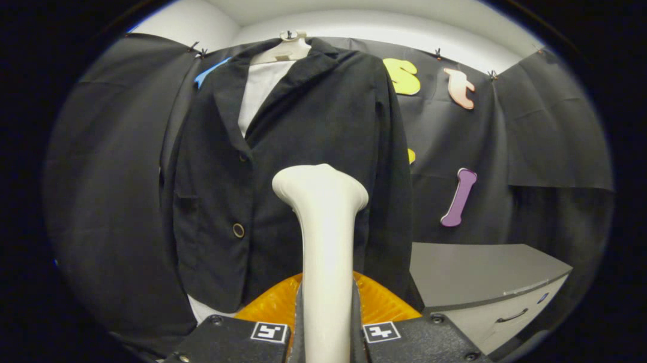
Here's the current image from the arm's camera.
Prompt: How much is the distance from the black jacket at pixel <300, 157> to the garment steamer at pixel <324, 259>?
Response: From the black jacket at pixel <300, 157> to the garment steamer at pixel <324, 259> it is 19 cm.

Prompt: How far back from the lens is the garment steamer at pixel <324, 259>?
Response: Seen from the camera, the garment steamer at pixel <324, 259> lies at a depth of 11 cm.

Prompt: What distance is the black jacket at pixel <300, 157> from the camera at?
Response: The black jacket at pixel <300, 157> has a depth from the camera of 27 cm.

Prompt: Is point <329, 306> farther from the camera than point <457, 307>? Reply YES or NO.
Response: NO

